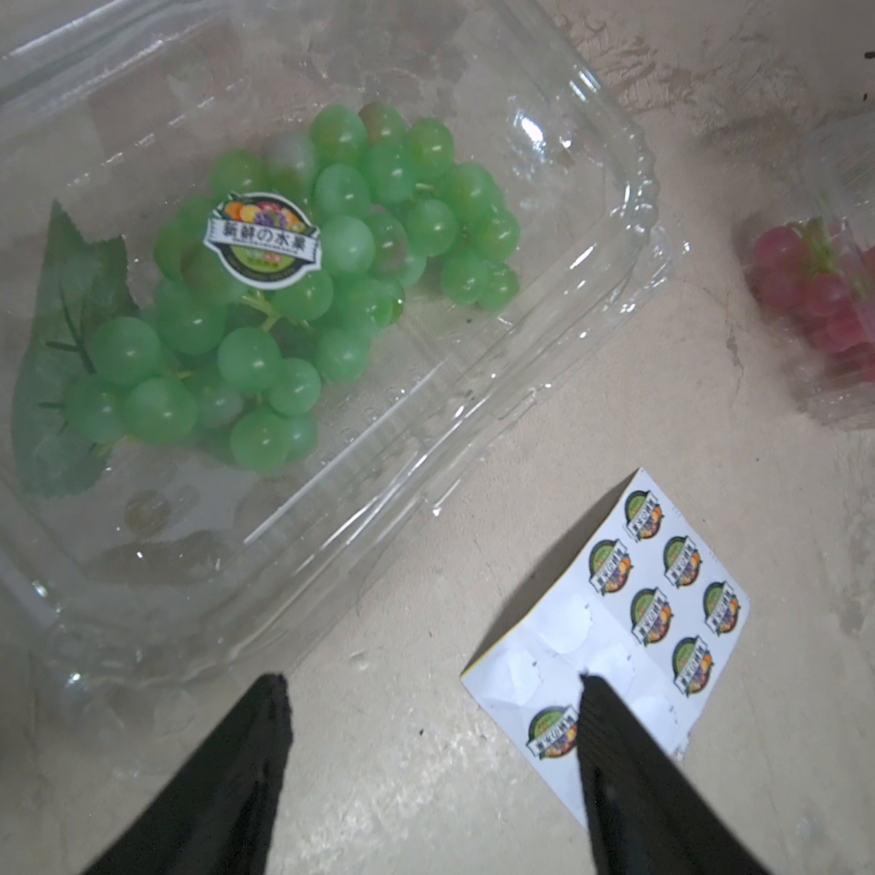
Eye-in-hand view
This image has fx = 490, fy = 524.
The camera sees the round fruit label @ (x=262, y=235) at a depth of 11cm.
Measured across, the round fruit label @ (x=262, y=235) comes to 2cm.
